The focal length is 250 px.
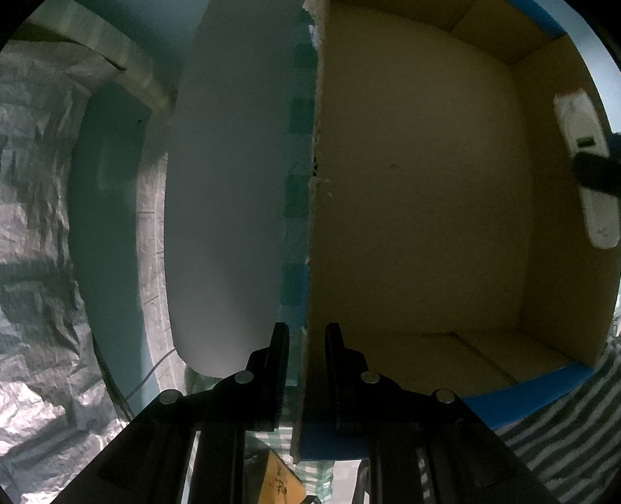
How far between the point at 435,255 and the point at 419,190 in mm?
48

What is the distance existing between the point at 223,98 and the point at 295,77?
53 millimetres

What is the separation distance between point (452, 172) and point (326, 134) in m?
0.10

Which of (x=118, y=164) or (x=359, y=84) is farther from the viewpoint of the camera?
(x=118, y=164)

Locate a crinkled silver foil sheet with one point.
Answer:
[26,219]

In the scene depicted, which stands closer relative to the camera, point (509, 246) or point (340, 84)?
point (340, 84)

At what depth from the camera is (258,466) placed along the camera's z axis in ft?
1.53

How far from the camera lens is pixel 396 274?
16.4 centimetres

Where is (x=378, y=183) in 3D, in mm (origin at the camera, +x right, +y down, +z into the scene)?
(45, -45, 156)

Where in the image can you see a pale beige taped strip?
[116, 45]

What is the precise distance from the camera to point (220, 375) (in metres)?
0.16

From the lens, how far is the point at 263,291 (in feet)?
0.52

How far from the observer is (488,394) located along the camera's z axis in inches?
3.87

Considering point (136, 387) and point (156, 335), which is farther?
point (156, 335)

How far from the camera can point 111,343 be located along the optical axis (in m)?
0.32

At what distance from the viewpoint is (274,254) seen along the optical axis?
6.17 inches

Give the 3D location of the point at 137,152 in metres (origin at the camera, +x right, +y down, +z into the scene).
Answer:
(-0.340, -0.203, 0.377)

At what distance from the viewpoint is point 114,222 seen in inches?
13.40

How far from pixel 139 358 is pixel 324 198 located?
515mm
